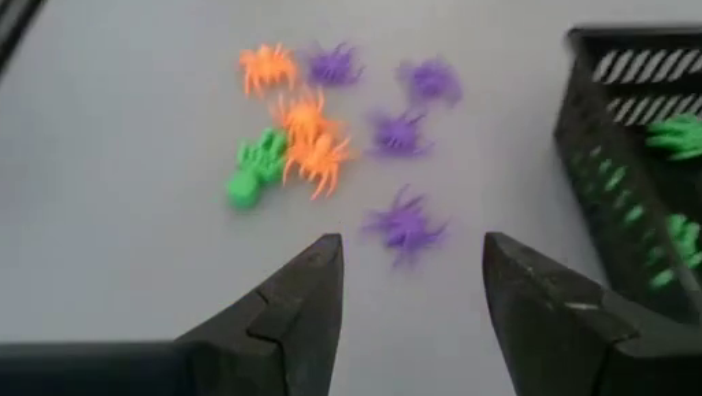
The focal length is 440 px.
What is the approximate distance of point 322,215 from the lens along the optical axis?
0.18m

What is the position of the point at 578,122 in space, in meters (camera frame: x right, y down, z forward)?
(0.089, -0.029, 0.168)

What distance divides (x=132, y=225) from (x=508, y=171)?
0.503ft

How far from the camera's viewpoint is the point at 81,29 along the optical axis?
0.22 meters

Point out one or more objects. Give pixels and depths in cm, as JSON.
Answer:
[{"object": "purple spider", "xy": [404, 225], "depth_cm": 17.5}]

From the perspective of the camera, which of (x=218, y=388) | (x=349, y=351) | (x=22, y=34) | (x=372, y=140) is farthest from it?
(x=22, y=34)

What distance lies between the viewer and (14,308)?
157mm

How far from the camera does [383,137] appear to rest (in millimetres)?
195

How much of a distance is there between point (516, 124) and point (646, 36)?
0.199ft

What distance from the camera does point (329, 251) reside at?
0.09m

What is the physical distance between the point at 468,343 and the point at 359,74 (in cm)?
12.9

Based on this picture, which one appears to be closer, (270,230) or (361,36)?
(270,230)

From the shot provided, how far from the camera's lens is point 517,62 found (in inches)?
8.64

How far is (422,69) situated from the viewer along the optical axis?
21.4 centimetres

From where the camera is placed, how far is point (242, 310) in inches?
2.71

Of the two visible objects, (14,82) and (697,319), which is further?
(14,82)

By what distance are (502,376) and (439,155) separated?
90 mm

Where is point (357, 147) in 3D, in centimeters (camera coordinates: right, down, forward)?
(0.3, -2.2, 19.2)
